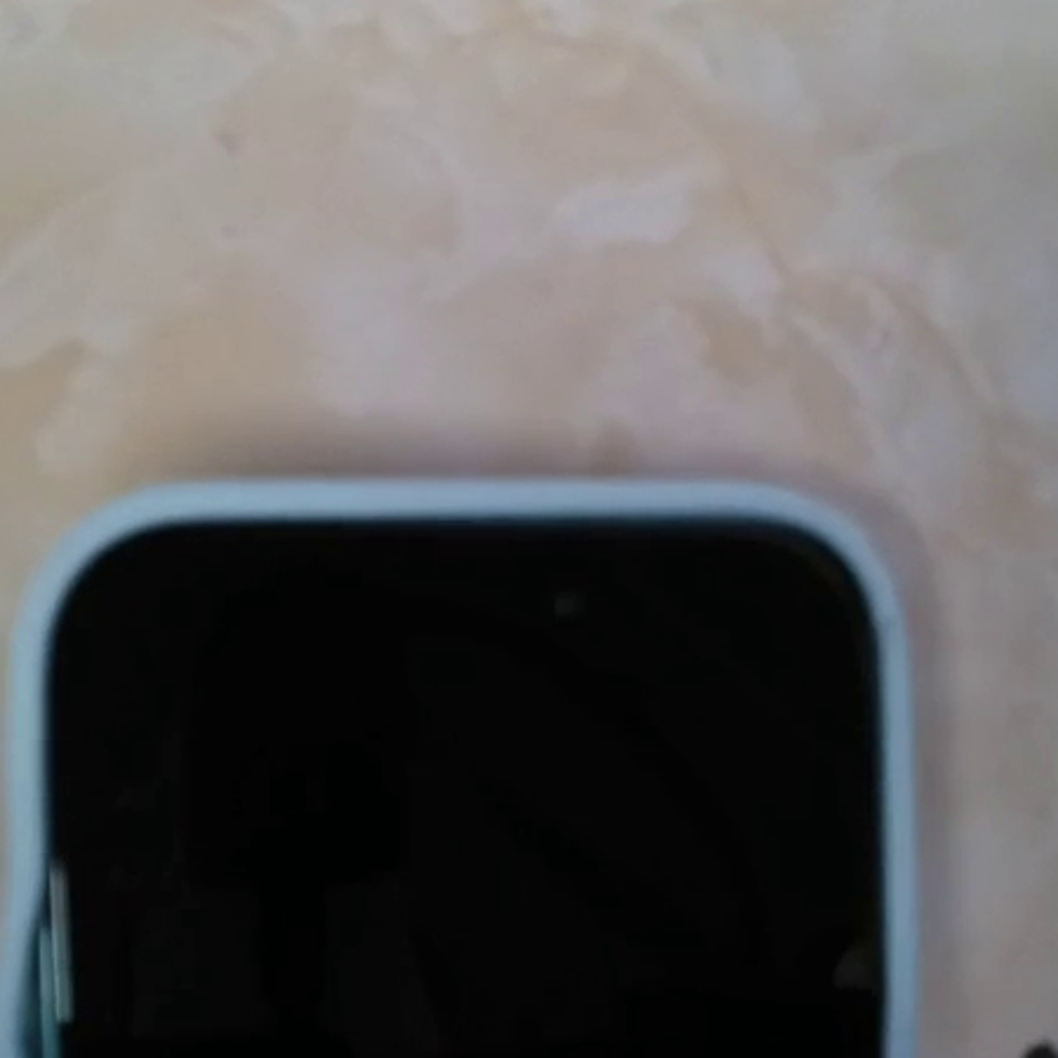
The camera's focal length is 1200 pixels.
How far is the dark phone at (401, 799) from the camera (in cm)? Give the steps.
Real size ≈ 7.3 cm
Opposite edges: (53, 799), (877, 799)
Apparent size = 877 - 53 = 824 px
Depth = focal length × real size / apparent size = 1200 × 7.3 / 824 = 10.6 cm
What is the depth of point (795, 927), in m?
0.103
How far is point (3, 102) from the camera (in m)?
0.107
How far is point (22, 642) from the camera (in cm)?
10.1
